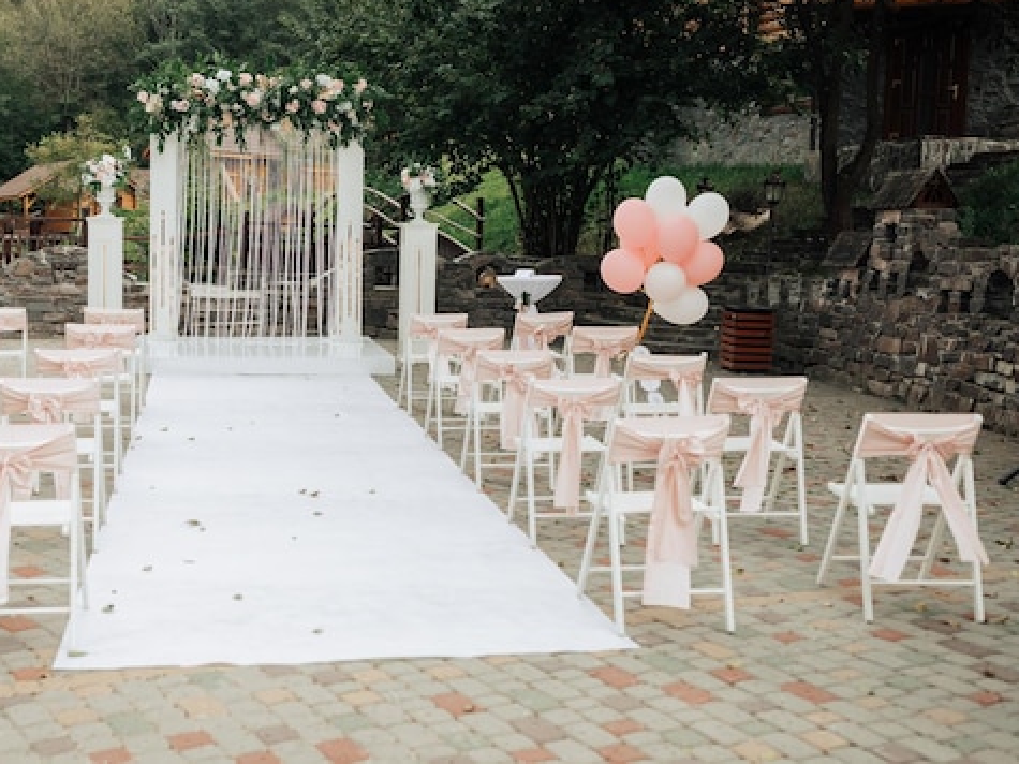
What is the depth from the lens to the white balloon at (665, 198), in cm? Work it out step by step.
Opposite edges: (644, 196), (687, 196)
Physical size parallel to the image plane ~ 31.4 cm
Apparent size = 687 - 644 = 43 px
Focal length ~ 1240 px
Depth = focal length * physical size / apparent size = 1240 * 31.4 / 43 = 905.5 cm
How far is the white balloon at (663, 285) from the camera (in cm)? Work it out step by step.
Opposite edges: (643, 285), (688, 285)
Physical size parallel to the image plane ~ 31.7 cm
Apparent size = 688 - 643 = 45 px
Depth = focal length * physical size / apparent size = 1240 * 31.7 / 45 = 873.5 cm
